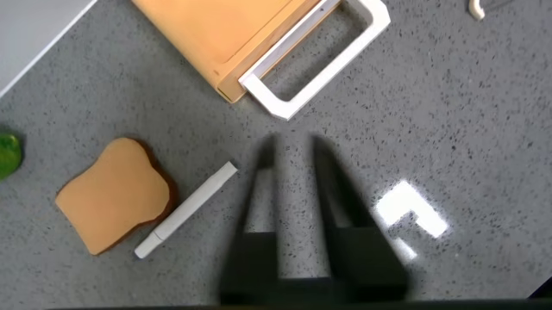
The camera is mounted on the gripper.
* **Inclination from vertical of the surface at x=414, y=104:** 90 deg
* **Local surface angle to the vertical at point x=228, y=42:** 89 deg
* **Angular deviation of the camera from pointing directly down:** 3 deg
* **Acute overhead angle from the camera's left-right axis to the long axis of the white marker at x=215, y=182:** 43 deg
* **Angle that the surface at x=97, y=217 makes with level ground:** 1 deg
